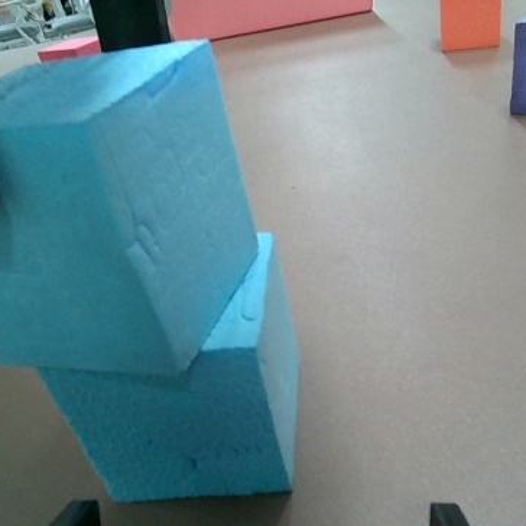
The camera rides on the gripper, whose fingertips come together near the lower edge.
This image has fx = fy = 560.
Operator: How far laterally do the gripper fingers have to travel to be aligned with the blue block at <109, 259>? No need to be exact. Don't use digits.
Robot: Left: thirty-one millimetres.
